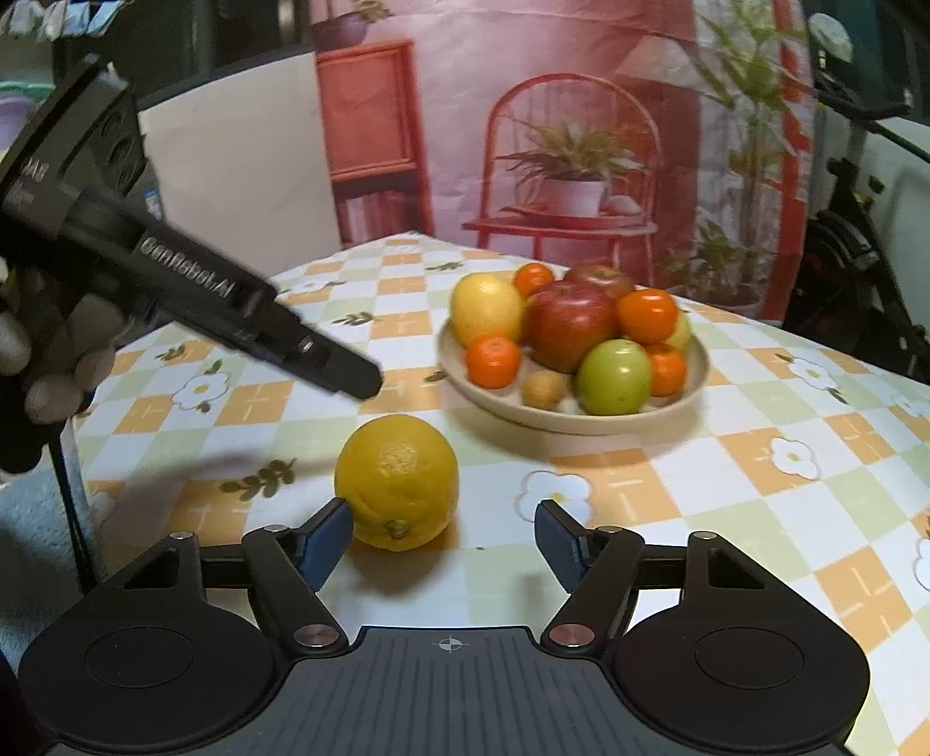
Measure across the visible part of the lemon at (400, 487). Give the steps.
Actual size: about 4.8 cm
Opposite edges: (371, 420), (426, 544)
Size in pixels = sqrt((426 - 371)^2 + (544 - 420)^2) = 136 px
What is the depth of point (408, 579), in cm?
17.8
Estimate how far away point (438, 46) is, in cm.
65.2
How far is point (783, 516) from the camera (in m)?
0.173
